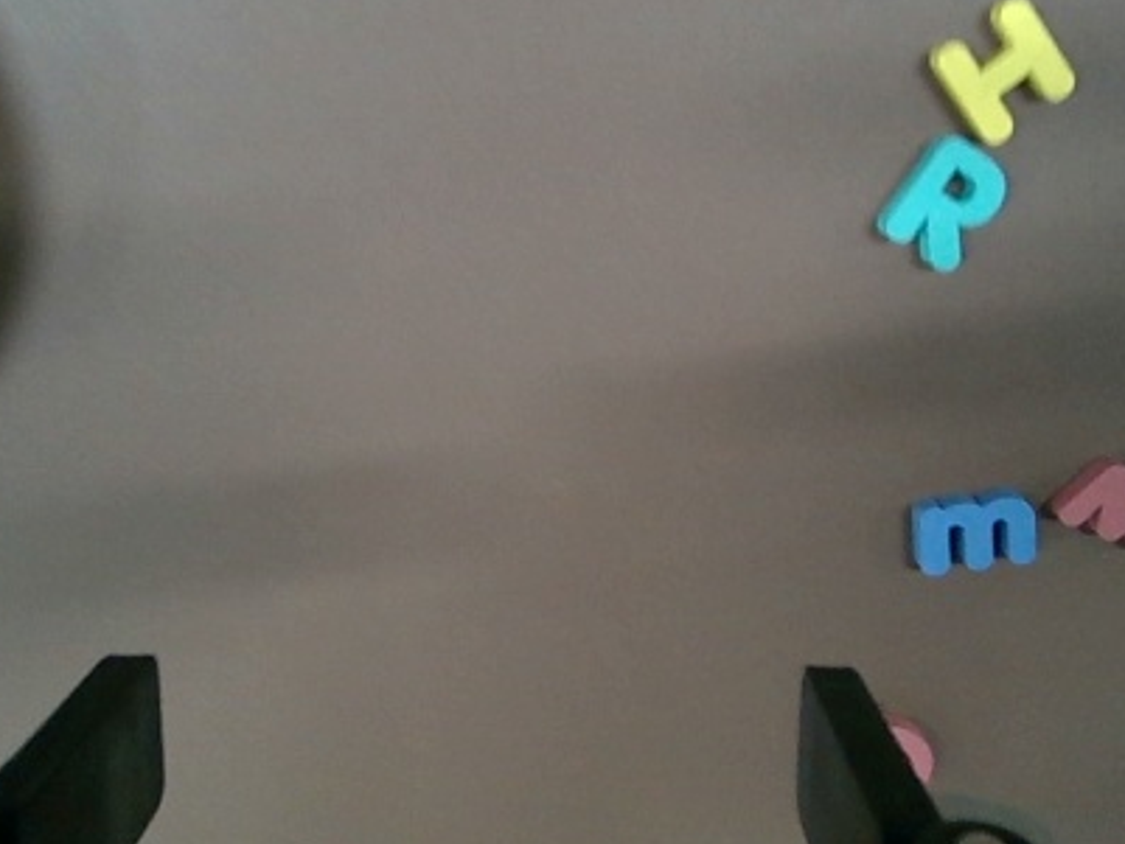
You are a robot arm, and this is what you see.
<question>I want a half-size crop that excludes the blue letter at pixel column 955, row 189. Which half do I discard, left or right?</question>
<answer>right</answer>
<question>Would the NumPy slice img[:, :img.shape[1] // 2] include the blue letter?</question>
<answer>no</answer>
